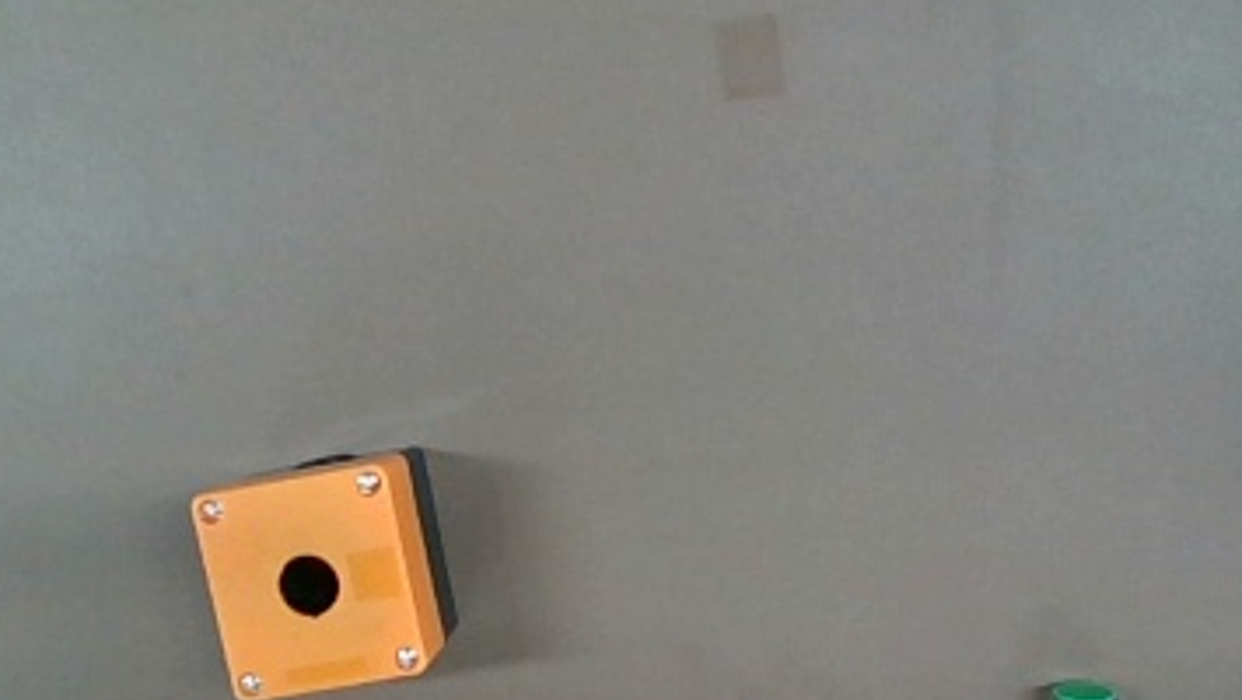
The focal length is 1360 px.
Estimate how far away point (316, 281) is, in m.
0.528
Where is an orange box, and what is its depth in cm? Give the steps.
Location: (323, 554)
Edges: (305, 468), (348, 684)
Size in pixels = √((348 - 305)² + (684 - 468)²) = 220 px
Actual size ≈ 7.9 cm
Depth = focal length · actual size / size in pixels = 1360 · 7.9 / 220 = 48.8 cm
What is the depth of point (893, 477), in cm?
53.7
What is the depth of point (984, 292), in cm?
52.6
